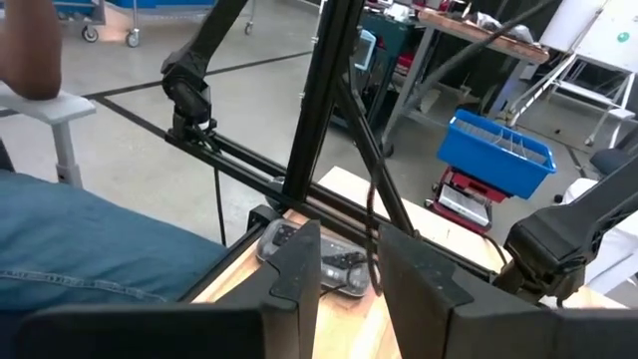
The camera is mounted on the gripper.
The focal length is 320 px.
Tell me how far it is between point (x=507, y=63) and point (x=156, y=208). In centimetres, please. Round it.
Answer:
About 256 centimetres
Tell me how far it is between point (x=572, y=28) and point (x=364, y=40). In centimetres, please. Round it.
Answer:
About 289 centimetres
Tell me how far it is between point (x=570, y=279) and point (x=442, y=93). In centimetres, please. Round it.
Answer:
About 278 centimetres
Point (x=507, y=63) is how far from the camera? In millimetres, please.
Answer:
About 2401 millimetres
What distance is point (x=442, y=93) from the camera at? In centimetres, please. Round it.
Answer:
About 290 centimetres
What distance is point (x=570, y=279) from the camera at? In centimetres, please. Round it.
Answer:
About 40 centimetres
